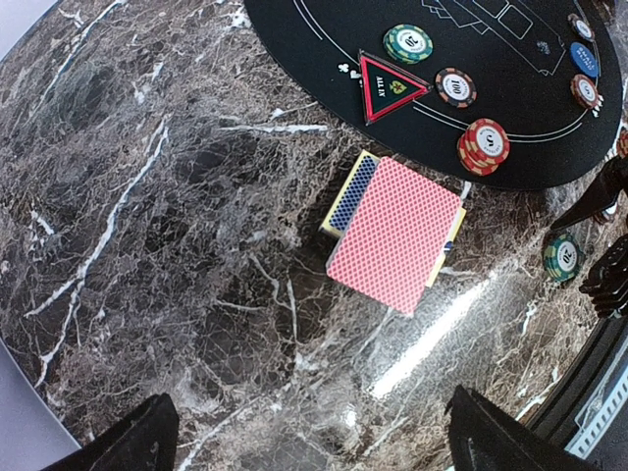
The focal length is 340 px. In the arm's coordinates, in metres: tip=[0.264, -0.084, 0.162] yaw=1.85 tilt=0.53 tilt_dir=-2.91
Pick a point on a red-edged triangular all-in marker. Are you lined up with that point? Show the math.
Red-edged triangular all-in marker: at (391, 87)
Going straight down, the gripper lands at: (305, 332)
Error right in the image ~ 0.073 m
Error up in the image ~ 0.191 m
Image right, in the arm's axes = (cos(yaw), sin(yaw)) = (cos(1.85), sin(1.85)) = (-0.276, 0.961)
Image up, in the arm's axes = (-sin(yaw), cos(yaw)) = (-0.961, -0.276)
Move = error right * image right + error up * image up = 0.073 * (-0.276, 0.961) + 0.191 * (-0.961, -0.276) = (-0.204, 0.017) m
New position = tip + move = (0.264, -0.084) + (-0.204, 0.017) = (0.060, -0.067) m
Length of the move = sqrt((-0.204)**2 + 0.017**2) = 0.205 m
Lined up (within 0.02 m)? 0.205 >= 0.02, so no
